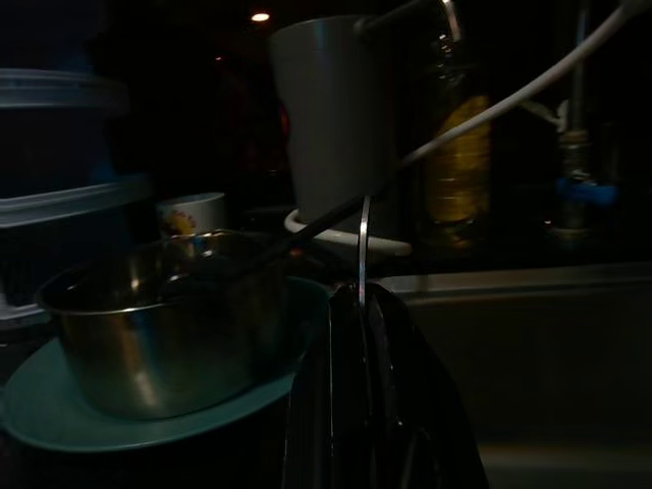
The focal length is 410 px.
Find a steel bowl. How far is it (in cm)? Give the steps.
Position in the image: (150, 357)
Opposite edges: (68, 360), (284, 291)
Size in pixels = √((284 - 68)² + (360 - 291)²) = 227 px
True size ≈ 12.5 cm
Depth = focal length × true size / size in pixels = 410 × 12.5 / 227 = 22.6 cm
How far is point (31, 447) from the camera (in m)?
0.22
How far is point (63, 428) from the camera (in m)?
0.21
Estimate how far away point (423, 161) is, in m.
0.46
